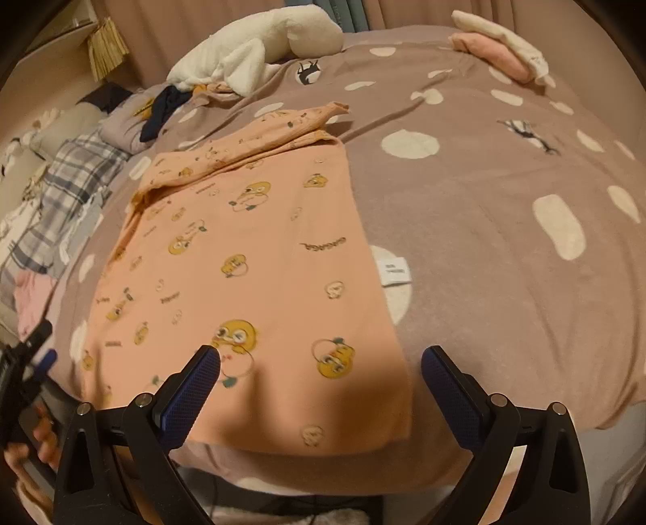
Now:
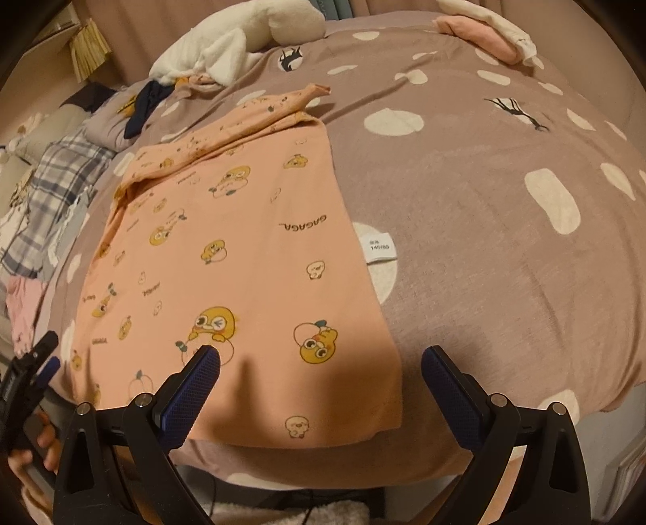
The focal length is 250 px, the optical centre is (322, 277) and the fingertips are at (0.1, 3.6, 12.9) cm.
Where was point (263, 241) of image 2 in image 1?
[284, 259]
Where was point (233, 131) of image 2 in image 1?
[253, 146]
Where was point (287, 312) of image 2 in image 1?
[307, 328]
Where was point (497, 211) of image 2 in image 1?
[506, 237]
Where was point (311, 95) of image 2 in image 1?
[331, 113]
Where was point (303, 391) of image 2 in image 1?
[318, 402]
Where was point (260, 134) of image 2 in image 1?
[279, 150]
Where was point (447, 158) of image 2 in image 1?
[461, 182]
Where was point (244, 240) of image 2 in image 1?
[265, 256]
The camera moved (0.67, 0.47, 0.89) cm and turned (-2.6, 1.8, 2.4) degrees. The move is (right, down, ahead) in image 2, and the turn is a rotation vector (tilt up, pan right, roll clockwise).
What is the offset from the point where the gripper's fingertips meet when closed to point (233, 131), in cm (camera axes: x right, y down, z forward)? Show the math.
Same point in image 1: (253, 146)
Lens distortion: too large to triangulate
Depth by eye ≈ 24.2 cm
Right of the camera ≈ -10.4 cm
Down from the camera ≈ -17.0 cm
Offset = (right, down, depth) − fingertips = (-10.4, -17.0, 24.2) − (0.1, 3.6, 12.9) = (-10.5, -20.6, 11.3) cm
Between the fingers? no
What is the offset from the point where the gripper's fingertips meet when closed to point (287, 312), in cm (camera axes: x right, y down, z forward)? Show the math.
Same point in image 1: (307, 328)
Lens distortion: small
With the camera's turn undone = (307, 328) rotated by (2.6, -1.8, -2.4) degrees = (301, 317)
Disparity in x = 301 − 287 = 14 px
Pixels from centre = 301 − 322 = -21 px
Depth = (focal length × move right − pixels from centre × move ahead) ÷ disparity = (250 × 0.67 − (-21) × 0.89) ÷ 14 = (167.5 − (-18.69)) ÷ 14 = 186.19 ÷ 14 = 13.3 cm
Right of the camera = (x − centre x) × depth ÷ focal length = (287 − 322) × 13.3 ÷ 250 = -1.9 cm
Down from the camera = (y − centre y) × depth ÷ focal length = (312 − 277) × 13.3 ÷ 250 = 1.9 cm
Offset = (right, down, depth) − fingertips = (-1.9, 1.9, 13.3) − (0.1, 3.6, 12.9) = (-2.0, -1.7, 0.4) cm
Between the fingers? maybe
